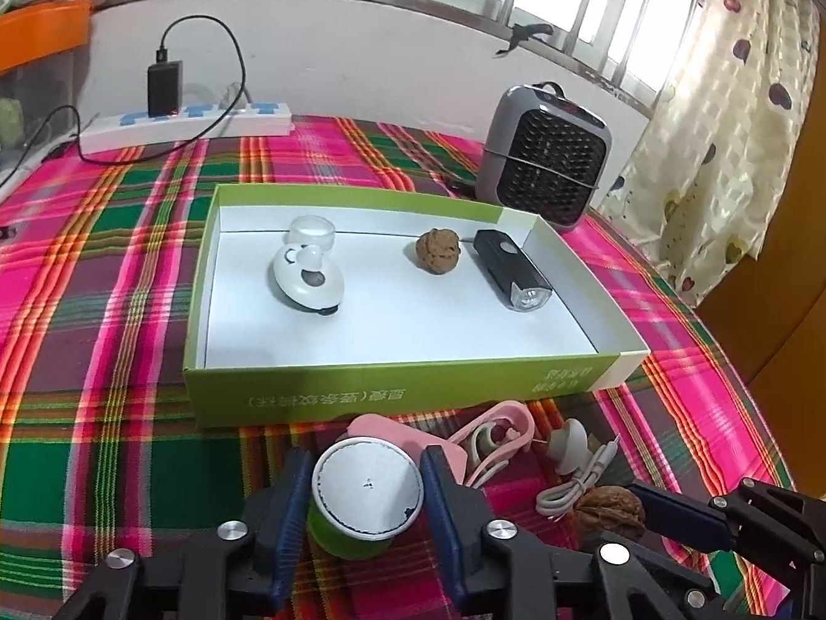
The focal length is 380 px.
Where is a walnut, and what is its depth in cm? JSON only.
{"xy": [439, 252], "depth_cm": 21.9}
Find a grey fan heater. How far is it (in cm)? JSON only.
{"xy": [546, 151], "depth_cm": 26.8}
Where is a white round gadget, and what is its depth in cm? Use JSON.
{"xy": [366, 485], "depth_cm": 10.8}
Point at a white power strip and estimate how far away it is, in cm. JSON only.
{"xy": [263, 118], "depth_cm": 35.2}
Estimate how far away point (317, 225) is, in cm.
21.3
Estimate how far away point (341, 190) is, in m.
0.223
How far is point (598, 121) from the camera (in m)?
0.245
